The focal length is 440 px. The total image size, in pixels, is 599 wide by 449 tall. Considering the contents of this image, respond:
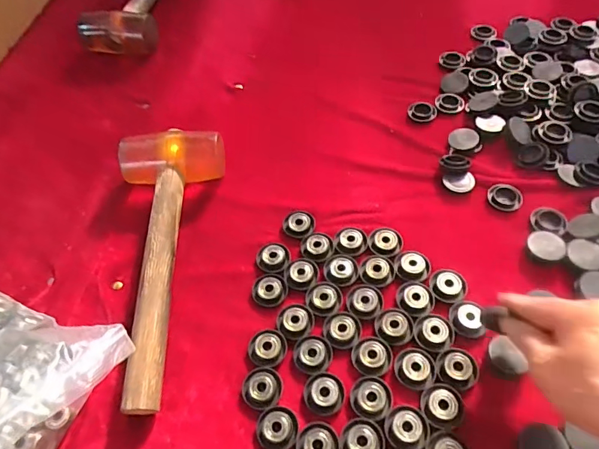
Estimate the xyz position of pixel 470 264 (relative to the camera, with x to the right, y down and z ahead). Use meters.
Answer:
(0.165, 0.039, 0.427)

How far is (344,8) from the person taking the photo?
0.677 m

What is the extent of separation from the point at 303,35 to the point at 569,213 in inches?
16.68

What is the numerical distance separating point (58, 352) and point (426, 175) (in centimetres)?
38.0

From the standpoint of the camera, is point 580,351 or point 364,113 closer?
point 580,351

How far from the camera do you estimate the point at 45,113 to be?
571 mm

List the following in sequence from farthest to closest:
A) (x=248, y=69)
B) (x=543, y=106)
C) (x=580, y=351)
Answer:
(x=248, y=69) > (x=543, y=106) > (x=580, y=351)

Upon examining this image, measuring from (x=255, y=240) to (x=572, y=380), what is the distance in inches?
11.50

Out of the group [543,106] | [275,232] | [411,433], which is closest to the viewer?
[411,433]

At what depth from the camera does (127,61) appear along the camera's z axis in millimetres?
615

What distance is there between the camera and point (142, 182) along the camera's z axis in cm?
49.1

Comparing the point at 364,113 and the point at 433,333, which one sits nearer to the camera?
the point at 433,333

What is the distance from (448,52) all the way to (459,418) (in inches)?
18.46

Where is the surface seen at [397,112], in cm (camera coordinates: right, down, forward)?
(12.1, -13.9, 54.9)

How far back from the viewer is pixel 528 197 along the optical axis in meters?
0.459

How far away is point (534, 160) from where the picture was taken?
482 millimetres

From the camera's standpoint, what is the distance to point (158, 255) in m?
0.412

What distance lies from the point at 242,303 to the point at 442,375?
0.604 feet

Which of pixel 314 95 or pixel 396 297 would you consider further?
pixel 314 95

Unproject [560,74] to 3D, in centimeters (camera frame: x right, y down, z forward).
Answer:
(31.6, -18.2, 53.7)

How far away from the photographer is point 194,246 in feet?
1.451

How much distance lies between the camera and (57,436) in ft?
1.170

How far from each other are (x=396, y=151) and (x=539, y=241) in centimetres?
17.9
